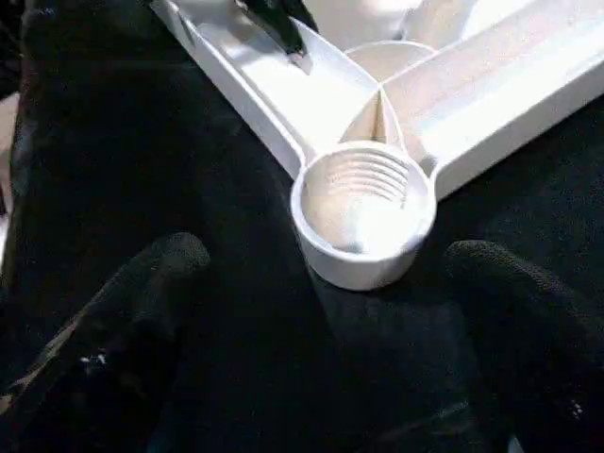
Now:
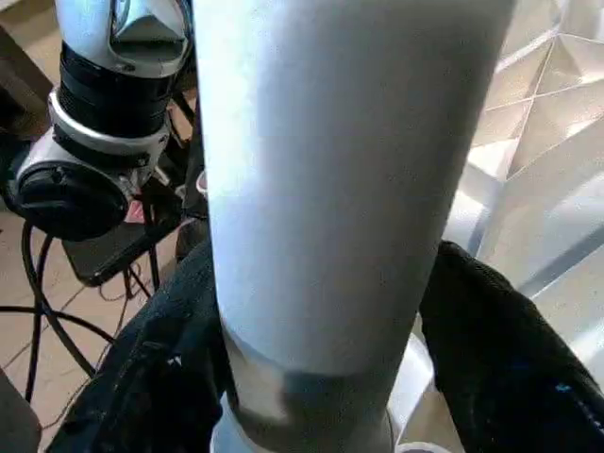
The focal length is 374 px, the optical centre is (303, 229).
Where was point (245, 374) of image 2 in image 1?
out of view
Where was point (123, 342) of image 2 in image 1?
on the gripper
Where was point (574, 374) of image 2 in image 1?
on the gripper
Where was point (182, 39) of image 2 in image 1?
out of view
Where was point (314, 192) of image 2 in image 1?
out of view
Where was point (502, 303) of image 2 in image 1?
on the gripper
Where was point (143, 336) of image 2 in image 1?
on the gripper
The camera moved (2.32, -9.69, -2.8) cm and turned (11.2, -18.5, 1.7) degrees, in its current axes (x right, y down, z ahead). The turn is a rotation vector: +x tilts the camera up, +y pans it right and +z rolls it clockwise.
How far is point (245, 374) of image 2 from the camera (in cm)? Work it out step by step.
In image 1: out of view, so can't triangulate
Depth ≈ 7.3 cm
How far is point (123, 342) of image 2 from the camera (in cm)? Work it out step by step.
In image 1: it moves with the camera, so can't triangulate
Depth ≈ 6.5 cm
